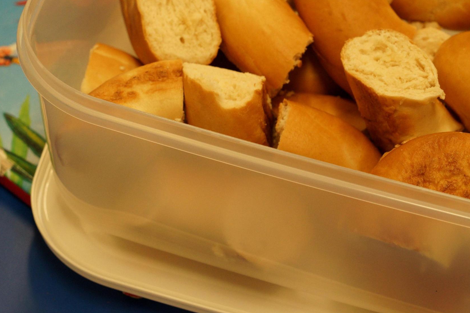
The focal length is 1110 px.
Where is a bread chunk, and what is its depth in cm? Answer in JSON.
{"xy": [395, 88], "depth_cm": 40.4}
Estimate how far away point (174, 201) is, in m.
0.396
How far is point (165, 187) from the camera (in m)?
0.392
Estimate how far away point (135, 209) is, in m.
0.408
